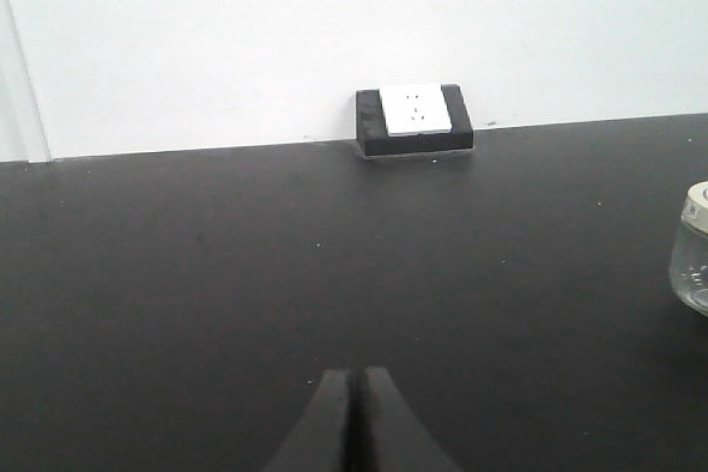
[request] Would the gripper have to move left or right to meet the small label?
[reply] right
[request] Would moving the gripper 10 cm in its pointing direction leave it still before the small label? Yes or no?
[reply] yes
